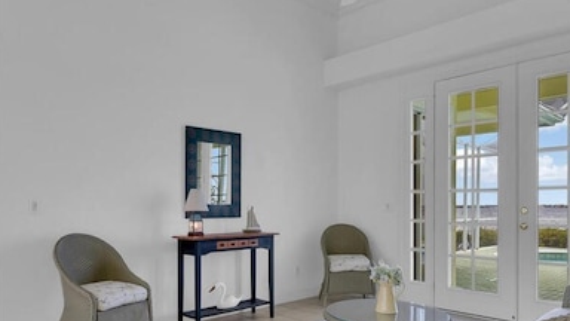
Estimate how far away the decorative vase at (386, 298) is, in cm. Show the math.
Endpoints: (386, 281), (386, 315)
Physical span ≈ 21.3 cm
Apparent span = 315 - 281 = 34 px
Focal length ≈ 470 px
Depth = focal length · physical span / apparent span = 470 · 21.3 / 34 = 294.4 cm
